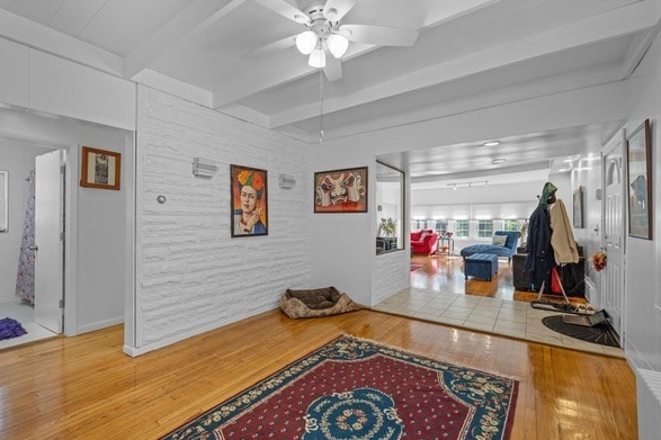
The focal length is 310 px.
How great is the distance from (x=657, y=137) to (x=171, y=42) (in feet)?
11.6

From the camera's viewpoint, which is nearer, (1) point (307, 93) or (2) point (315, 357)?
(2) point (315, 357)

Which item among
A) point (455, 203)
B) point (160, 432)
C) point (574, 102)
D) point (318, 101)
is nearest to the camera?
point (160, 432)

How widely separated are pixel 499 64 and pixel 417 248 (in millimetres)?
8948

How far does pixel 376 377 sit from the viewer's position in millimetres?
2479

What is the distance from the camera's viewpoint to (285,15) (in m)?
1.83

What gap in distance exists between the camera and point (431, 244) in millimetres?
11250

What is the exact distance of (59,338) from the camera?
3.30 meters

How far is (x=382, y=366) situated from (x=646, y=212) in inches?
91.7

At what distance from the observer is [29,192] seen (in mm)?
4335

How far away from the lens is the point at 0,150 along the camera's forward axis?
15.0 ft

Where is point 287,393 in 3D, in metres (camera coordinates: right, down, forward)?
(-0.32, 1.28, 2.24)

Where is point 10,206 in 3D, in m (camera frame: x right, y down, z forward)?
(-5.01, -0.21, 4.65)

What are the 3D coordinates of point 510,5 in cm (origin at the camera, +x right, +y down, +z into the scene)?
(125, -149, 223)

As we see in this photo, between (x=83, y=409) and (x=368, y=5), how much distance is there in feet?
11.3

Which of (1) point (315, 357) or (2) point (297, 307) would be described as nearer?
(1) point (315, 357)

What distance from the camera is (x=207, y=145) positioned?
3.61 metres

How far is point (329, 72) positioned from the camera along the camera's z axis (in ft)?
7.92

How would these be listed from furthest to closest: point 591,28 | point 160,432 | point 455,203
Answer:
point 455,203 > point 591,28 > point 160,432

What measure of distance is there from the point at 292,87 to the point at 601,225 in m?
4.26

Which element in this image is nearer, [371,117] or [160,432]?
[160,432]

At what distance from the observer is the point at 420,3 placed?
219 cm

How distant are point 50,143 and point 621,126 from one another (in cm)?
599
